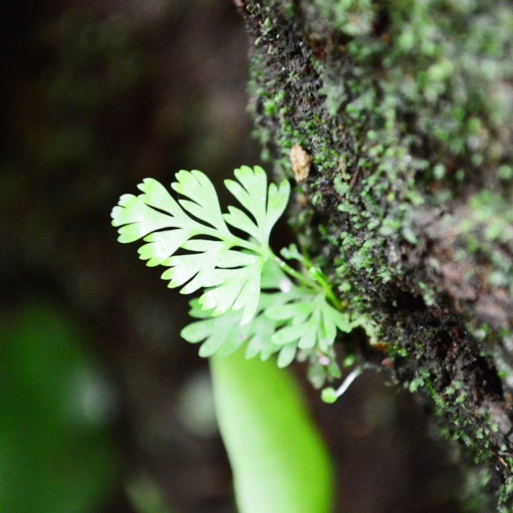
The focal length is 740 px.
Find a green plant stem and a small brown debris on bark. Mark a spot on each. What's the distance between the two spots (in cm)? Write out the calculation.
Green plant stem: pixel (309, 279), depth ~ 12.2 cm
Small brown debris on bark: pixel (300, 163), depth ~ 11.1 cm
Offset in the image plane ~ 1.8 cm
Depth offset = 12.2 - 11.1 = 1.1 cm
Distance = sqrt(offset in the image plane**2 + depth offset**2) = sqrt(1.8**2 + 1.1**2) = 2.1 cm
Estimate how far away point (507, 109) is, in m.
0.083
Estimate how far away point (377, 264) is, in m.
0.102
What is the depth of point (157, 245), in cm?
10.5
